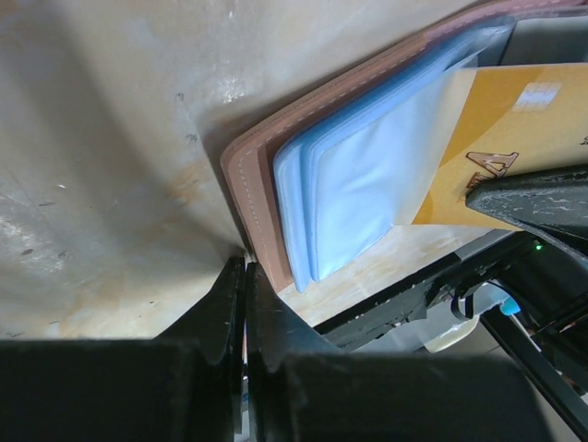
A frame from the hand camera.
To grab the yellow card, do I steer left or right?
Right

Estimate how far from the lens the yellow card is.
Approx. 11.3 cm

